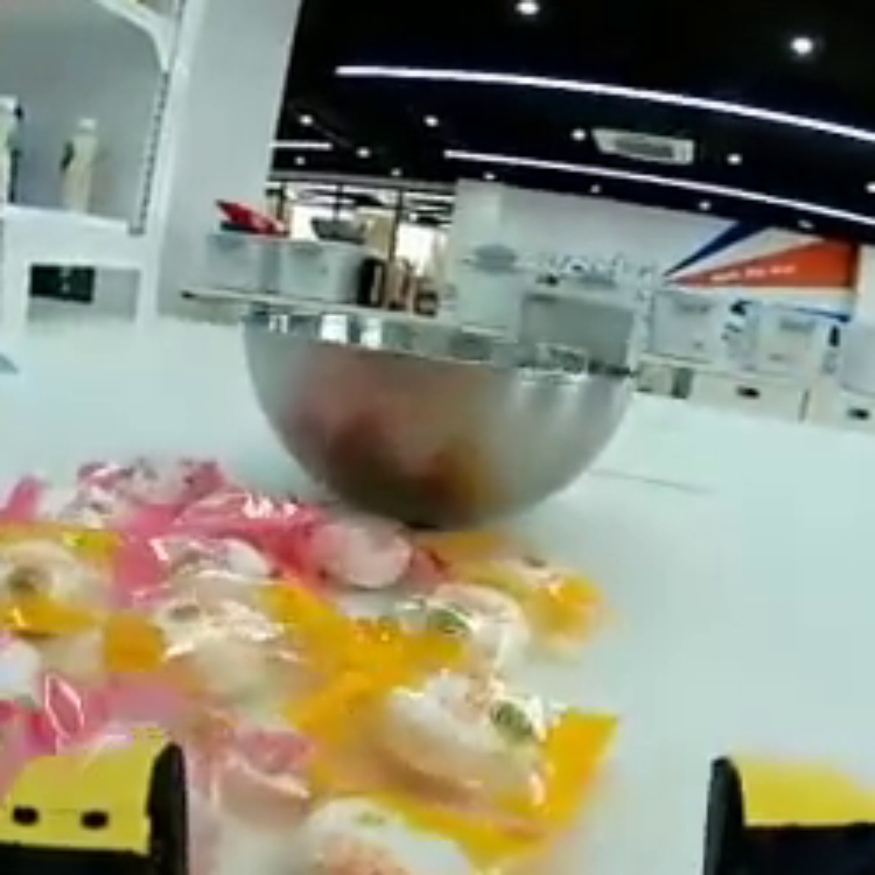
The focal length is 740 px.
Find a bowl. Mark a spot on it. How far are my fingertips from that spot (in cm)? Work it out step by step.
Where the fingertips would meet: at (499, 704), depth ≈ 12.8 cm
Bowl: at (432, 425), depth ≈ 29.0 cm
Forward = object depth − fingertip depth = 29.0 − 12.8 = 16.2 cm
Right of the fingertips ≈ -1.4 cm
Down from the fingertips ≈ -4.7 cm
Total distance = √(forward² + right² + down²) = √(16.2² + (-1.4)² + (-4.7)²) = 16.9 cm
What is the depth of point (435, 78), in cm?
525.8
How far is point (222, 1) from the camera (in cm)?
295.5
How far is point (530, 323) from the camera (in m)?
2.435
